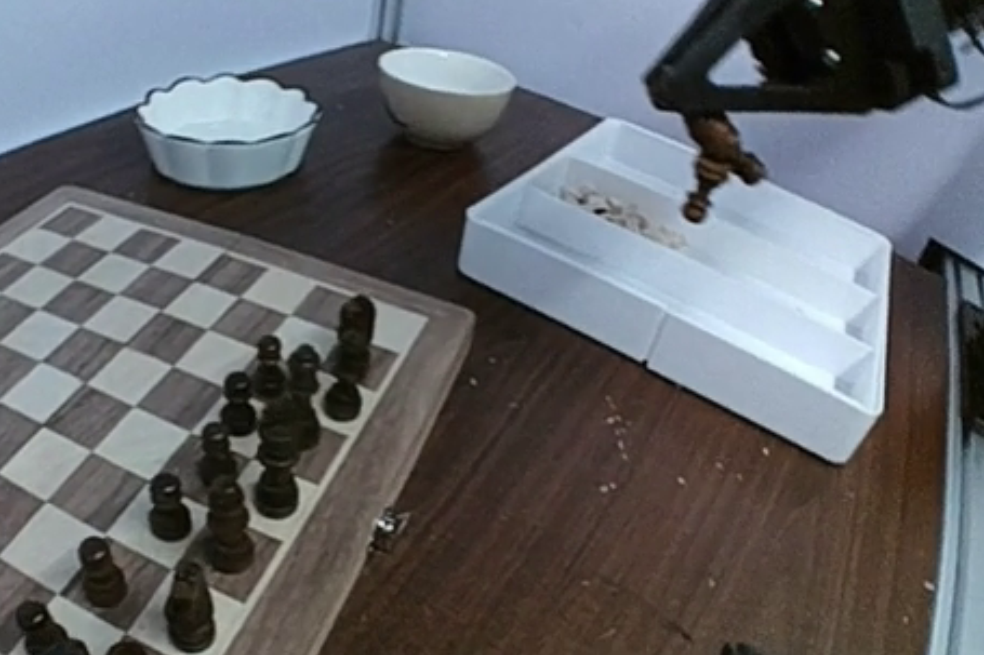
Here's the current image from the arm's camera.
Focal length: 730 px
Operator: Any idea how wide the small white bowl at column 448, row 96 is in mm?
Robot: approx. 100 millimetres
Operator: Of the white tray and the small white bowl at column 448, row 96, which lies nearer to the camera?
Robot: the white tray
